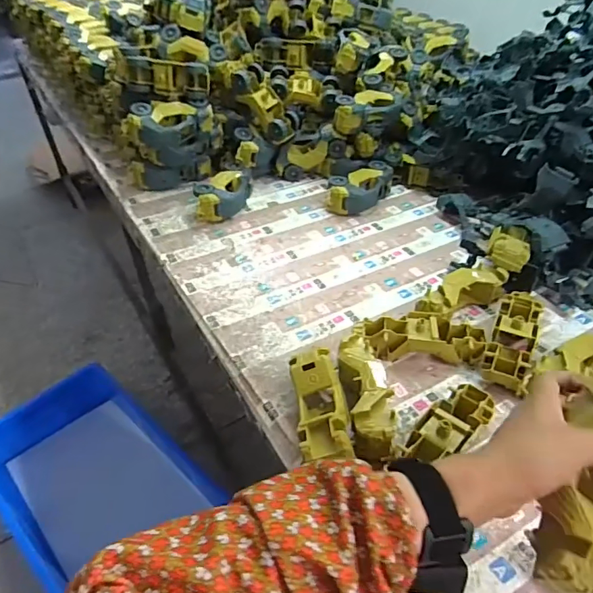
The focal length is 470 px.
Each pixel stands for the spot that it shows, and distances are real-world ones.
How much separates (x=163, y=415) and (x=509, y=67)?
4.181 ft

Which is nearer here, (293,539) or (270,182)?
(293,539)

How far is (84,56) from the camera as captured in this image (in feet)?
3.909

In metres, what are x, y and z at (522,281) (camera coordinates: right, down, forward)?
(0.357, -0.023, 0.741)

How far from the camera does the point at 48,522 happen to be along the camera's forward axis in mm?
1323

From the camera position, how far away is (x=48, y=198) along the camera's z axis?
2376 mm

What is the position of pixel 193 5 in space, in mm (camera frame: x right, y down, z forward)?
(-222, -629, 1080)

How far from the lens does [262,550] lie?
26.5 centimetres

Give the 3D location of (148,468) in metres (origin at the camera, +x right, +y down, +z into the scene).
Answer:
(-0.453, 0.531, 1.442)

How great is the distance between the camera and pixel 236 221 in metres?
0.941

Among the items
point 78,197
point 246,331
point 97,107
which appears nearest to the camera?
point 246,331

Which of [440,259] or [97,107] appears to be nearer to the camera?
[440,259]

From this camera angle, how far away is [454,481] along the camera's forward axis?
0.310m

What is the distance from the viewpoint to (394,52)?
3.444 ft

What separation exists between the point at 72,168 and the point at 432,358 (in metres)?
2.213

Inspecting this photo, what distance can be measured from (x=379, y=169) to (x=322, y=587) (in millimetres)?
851

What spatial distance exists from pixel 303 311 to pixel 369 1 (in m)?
0.922

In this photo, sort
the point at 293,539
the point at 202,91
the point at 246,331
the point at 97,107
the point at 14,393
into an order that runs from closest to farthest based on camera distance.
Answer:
the point at 293,539
the point at 246,331
the point at 202,91
the point at 97,107
the point at 14,393

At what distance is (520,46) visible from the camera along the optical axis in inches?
36.63

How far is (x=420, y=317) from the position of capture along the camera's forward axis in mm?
646

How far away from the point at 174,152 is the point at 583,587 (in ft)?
3.093

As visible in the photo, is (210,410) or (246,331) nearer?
(246,331)

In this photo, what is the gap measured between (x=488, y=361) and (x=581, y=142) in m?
0.436
